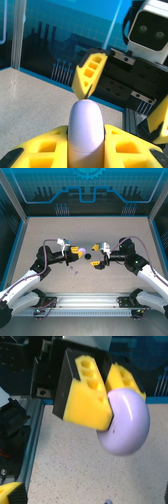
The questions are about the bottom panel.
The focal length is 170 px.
what's the in-plane offset to the lilac charging case at <127, 423> from the tool tip's line
A rough figure will do.

Slide 2 centimetres to the right and 3 centimetres up.

What's the approach-axis offset to the lilac charging case at <127, 423> from the fingertips? A rough figure will do.

3 centimetres.

